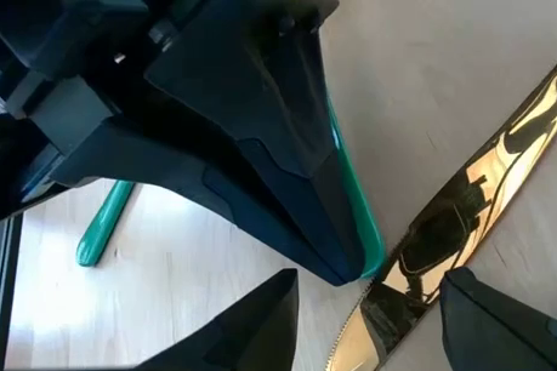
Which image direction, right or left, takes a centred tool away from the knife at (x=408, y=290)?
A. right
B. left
B. left
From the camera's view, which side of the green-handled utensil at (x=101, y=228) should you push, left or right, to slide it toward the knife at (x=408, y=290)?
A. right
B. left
B. left
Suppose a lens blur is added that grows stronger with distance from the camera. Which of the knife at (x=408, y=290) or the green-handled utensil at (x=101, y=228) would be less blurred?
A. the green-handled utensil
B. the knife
B. the knife
